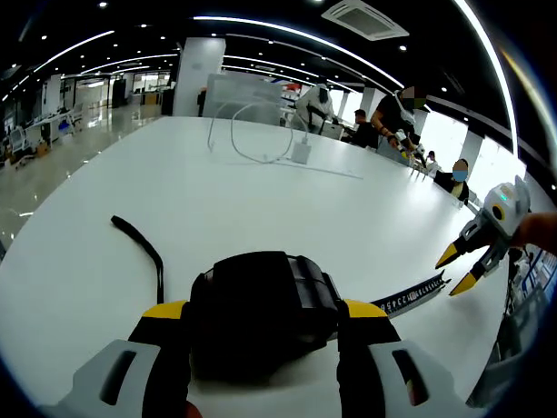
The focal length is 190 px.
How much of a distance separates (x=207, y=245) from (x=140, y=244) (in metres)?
0.08

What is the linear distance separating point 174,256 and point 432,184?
5.216 ft

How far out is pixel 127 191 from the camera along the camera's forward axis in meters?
0.24

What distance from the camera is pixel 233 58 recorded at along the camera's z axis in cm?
482.4

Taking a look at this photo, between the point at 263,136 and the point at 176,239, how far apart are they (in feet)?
1.96

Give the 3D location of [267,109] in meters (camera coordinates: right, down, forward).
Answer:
(-0.061, -0.598, 1.045)

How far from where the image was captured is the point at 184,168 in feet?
1.11

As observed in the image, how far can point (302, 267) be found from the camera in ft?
0.29

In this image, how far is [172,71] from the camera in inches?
145.59

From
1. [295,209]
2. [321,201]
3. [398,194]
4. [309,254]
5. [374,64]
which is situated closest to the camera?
[309,254]

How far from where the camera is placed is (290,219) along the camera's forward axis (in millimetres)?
277

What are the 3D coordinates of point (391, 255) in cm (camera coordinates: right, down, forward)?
(17.9, 7.2, 26.0)

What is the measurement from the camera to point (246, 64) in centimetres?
516.0

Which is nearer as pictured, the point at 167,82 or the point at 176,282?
the point at 176,282

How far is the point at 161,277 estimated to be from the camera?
0.14 metres

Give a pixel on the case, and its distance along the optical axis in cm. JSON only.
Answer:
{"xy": [263, 307], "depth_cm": 7.2}

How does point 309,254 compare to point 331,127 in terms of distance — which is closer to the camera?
point 309,254

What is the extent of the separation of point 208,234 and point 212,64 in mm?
5258
